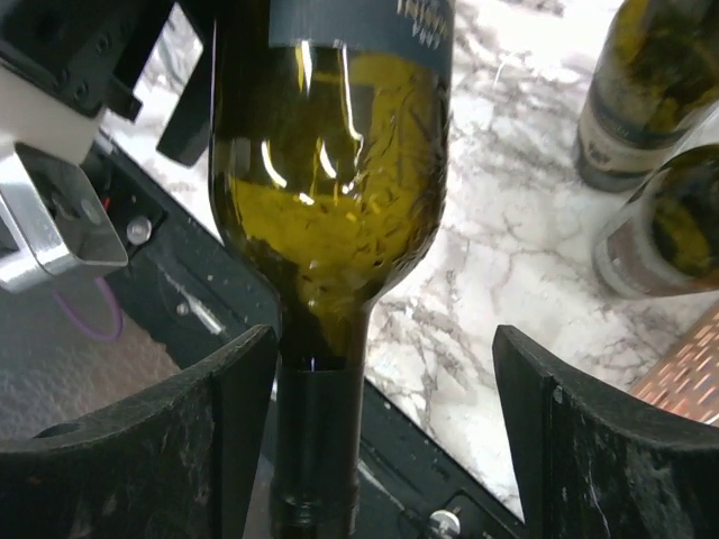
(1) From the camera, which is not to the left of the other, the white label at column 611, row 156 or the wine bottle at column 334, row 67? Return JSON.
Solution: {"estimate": "the white label"}
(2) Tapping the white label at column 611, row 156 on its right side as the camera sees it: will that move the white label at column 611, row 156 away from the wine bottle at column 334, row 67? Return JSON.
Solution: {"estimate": "no"}
